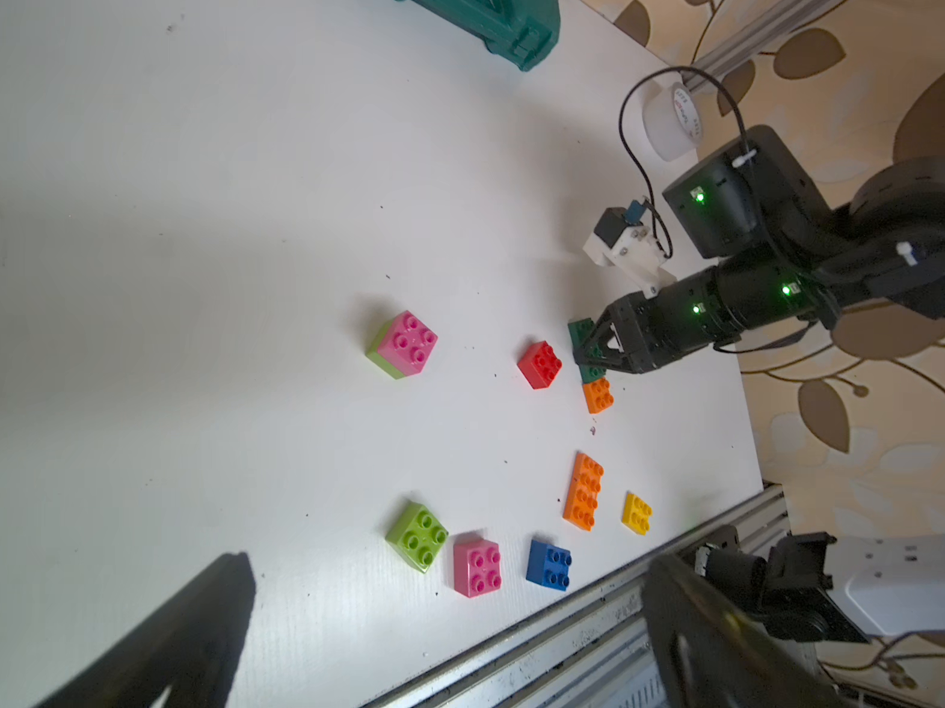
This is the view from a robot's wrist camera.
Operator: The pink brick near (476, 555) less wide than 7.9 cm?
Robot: Yes.
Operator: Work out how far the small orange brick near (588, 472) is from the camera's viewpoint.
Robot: 41 cm from the camera.
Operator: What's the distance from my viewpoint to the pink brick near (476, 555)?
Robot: 31 cm, roughly.
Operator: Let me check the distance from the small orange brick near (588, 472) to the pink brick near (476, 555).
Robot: I'd say 16 cm.
